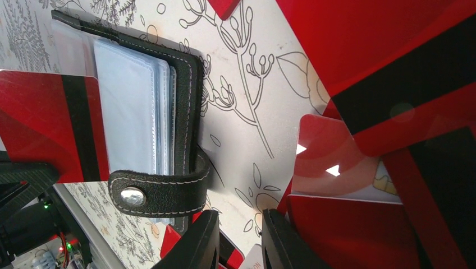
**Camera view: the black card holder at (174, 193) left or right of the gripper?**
left

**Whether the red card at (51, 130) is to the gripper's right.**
no

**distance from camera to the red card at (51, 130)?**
about 14.6 cm

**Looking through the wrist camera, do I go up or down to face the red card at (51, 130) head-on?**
up

